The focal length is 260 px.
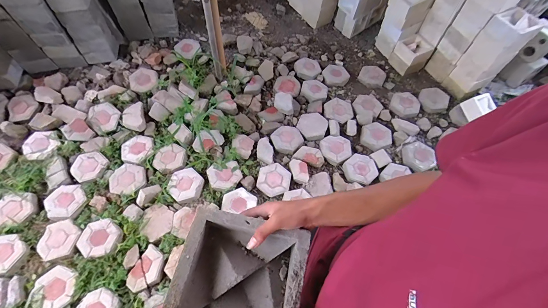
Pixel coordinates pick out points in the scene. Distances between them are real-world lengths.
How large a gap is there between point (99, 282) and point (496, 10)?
121.45 inches

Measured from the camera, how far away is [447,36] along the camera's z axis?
2148 mm

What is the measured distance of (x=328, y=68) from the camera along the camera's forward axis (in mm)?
2131

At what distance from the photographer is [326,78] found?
2.085 m

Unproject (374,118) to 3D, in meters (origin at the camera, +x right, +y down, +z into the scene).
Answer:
(0.733, -0.259, 1.939)

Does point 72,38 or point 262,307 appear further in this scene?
point 72,38

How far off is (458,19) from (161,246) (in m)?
2.647

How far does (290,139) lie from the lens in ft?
5.644

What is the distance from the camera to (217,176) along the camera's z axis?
1.607 meters

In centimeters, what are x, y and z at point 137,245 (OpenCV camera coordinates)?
(-73.0, 48.9, 142.1)

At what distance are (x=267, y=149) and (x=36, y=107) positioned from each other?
59.72 inches

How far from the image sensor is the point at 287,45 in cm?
216.0

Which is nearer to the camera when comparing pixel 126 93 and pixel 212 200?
pixel 212 200

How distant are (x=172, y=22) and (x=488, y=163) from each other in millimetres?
2263

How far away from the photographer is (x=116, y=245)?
138.6 cm

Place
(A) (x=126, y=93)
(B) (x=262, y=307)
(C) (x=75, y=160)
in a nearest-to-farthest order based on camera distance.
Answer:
(B) (x=262, y=307) < (C) (x=75, y=160) < (A) (x=126, y=93)

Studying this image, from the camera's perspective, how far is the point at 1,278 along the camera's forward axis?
4.277 feet

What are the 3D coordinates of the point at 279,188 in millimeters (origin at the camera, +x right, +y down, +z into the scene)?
(32, 208, 1593)

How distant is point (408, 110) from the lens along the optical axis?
2.013 meters

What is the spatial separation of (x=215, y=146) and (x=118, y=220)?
2.239 feet

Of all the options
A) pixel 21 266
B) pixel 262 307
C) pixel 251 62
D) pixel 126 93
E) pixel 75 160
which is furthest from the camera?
pixel 251 62

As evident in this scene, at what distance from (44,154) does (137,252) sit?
87.8cm
